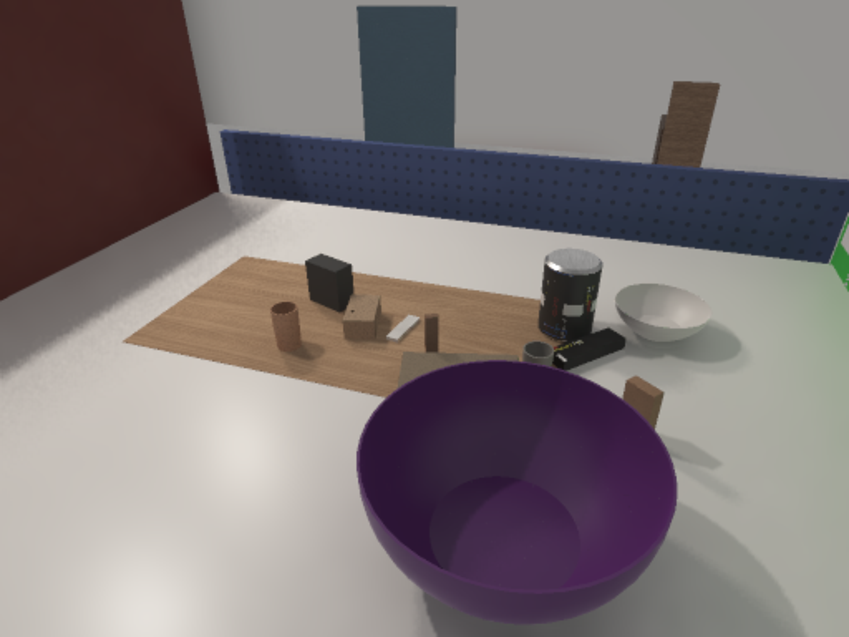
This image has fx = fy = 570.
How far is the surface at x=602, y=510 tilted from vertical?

45°

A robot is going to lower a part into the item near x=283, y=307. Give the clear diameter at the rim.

3.2 centimetres

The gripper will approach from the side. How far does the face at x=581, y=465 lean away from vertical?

41°

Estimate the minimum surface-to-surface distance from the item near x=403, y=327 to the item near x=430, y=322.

5.0 centimetres

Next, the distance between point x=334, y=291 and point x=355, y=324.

8.6 centimetres

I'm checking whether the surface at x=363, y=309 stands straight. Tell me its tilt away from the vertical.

90°

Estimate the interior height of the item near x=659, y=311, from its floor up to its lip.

3.8 centimetres

